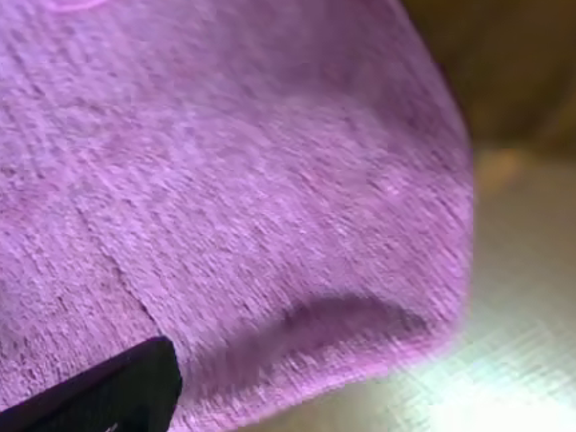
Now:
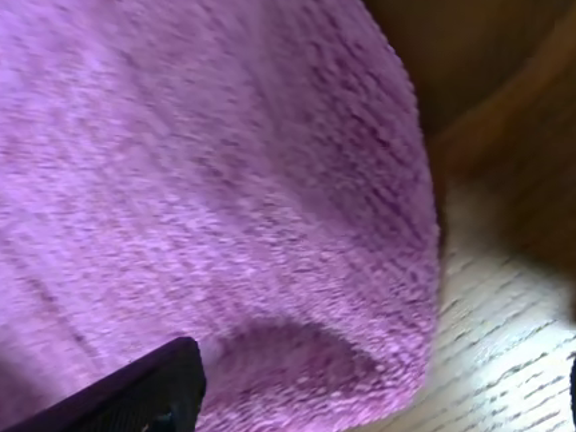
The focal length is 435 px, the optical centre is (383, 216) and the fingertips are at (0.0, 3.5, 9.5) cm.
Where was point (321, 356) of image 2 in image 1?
[379, 318]
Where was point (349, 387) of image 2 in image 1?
[406, 338]
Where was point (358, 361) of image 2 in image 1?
[412, 321]
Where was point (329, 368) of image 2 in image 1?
[388, 328]
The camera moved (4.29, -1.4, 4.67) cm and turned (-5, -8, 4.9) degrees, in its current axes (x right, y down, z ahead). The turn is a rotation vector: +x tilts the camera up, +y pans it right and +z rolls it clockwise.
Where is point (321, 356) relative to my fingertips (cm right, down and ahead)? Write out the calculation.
Match in image 1: (379, 318)
Lens distortion: small
Without the rotation = (379, 318) rotated by (5, 8, -4.9) degrees = (447, 277)
Disparity in x = 447 - 321 = 126 px
Pixels from centre = 447 - 383 = 64 px
Depth = (focal length * move right - pixels from centre * move ahead) / disparity = (435 * 4.29 - 64 * 4.67) / 126 = (1866.15 - 298.88) / 126 = 1567.27 / 126 = 12.4 cm
Right of the camera = (x - centre x) * depth / focal length = (321 - 383) * 12.4 / 435 = -1.8 cm
Down from the camera = (y - centre y) * depth / focal length = (356 - 216) * 12.4 / 435 = 4.0 cm
Offset = (right, down, depth) - fingertips = (-1.8, 4.0, 12.4) - (0.0, 3.5, 9.5) = (-1.8, 0.5, 2.9) cm
Between the fingers? no
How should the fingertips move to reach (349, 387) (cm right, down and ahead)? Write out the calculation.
Match in image 1: (406, 338)
Lens distortion: small
Without the rotation = (406, 338) rotated by (5, 8, -4.9) degrees = (475, 295)
Disparity in x = 475 - 349 = 126 px
Pixels from centre = 475 - 383 = 92 px
Depth = (focal length * move right - pixels from centre * move ahead) / disparity = (435 * 4.29 - 92 * 4.67) / 126 = (1866.15 - 429.64) / 126 = 1436.51 / 126 = 11.4 cm
Right of the camera = (x - centre x) * depth / focal length = (349 - 383) * 11.4 / 435 = -0.9 cm
Down from the camera = (y - centre y) * depth / focal length = (387 - 216) * 11.4 / 435 = 4.5 cm
Offset = (right, down, depth) - fingertips = (-0.9, 4.5, 11.4) - (0.0, 3.5, 9.5) = (-0.9, 1.0, 1.9) cm
Between the fingers? maybe
